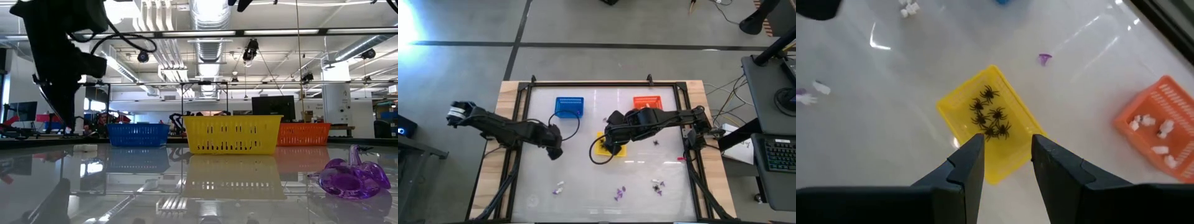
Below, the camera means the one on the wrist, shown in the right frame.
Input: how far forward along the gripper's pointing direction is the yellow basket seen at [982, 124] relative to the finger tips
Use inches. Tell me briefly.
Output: 9.1 inches more.
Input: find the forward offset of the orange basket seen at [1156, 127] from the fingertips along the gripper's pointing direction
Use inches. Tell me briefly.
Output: Looks like 9.5 inches.
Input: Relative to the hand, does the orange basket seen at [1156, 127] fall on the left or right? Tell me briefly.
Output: Right, no doubt.
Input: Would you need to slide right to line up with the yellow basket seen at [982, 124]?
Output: No.
